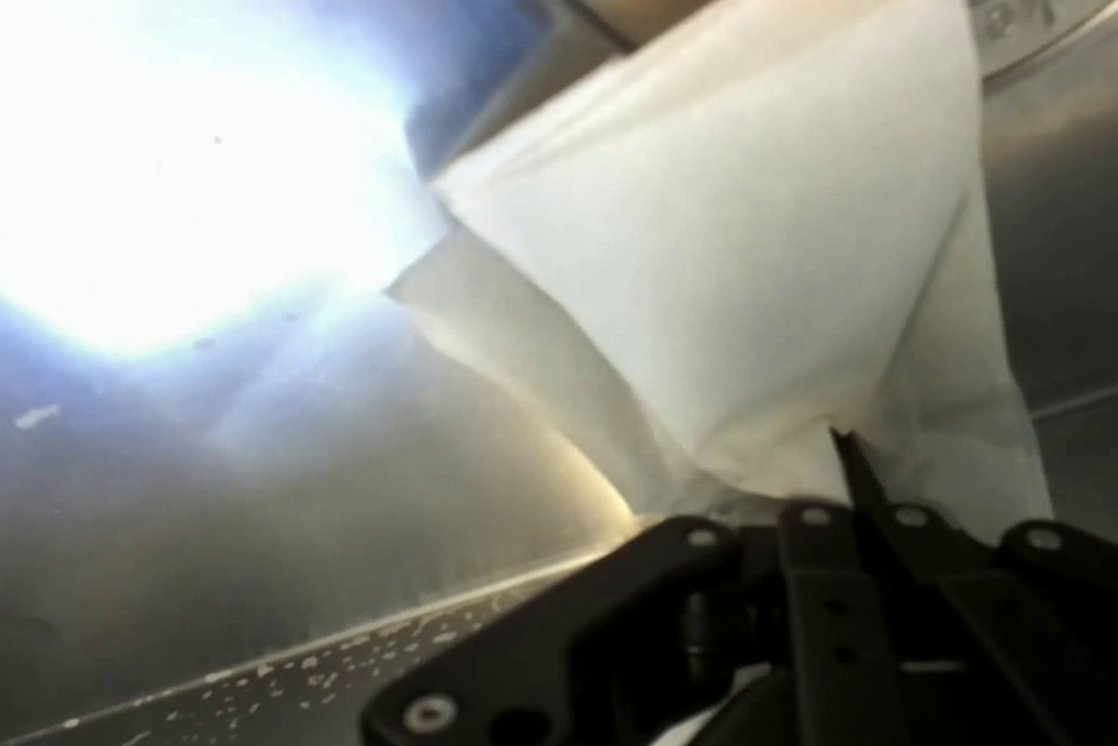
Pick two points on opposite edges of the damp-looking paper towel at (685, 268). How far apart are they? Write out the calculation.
True size ≈ 9.6 cm
Edges: (413, 268), (993, 268)
Size in pixels = 993 - 413 = 580 px
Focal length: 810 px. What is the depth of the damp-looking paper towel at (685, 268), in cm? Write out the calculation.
Distance = focal length · true size / size in pixels = 810 · 9.6 / 580 = 13.4 cm
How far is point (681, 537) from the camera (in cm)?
11.8
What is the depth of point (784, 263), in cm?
12.9
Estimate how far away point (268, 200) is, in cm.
11.6
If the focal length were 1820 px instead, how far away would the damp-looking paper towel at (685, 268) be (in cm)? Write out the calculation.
Distance = focal length · true size / size in pixels = 1820 · 9.6 / 580 = 30.1 cm
